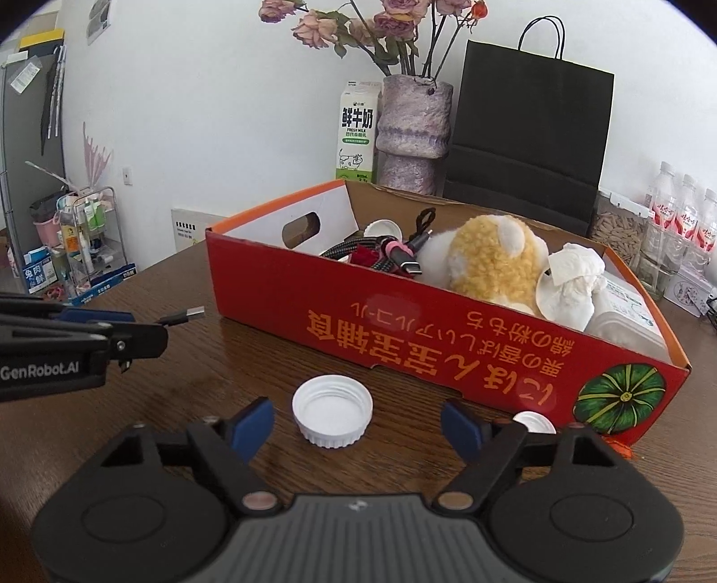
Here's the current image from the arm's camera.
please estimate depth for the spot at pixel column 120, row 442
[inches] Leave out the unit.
2.6
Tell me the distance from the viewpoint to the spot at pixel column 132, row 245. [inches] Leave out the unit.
52.8
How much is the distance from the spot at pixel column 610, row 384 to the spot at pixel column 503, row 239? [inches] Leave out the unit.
4.1
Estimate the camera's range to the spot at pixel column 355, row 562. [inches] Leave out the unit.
1.6
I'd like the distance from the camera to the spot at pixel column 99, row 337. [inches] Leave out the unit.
3.9
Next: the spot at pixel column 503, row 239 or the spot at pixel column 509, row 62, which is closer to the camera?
spot at pixel column 503, row 239
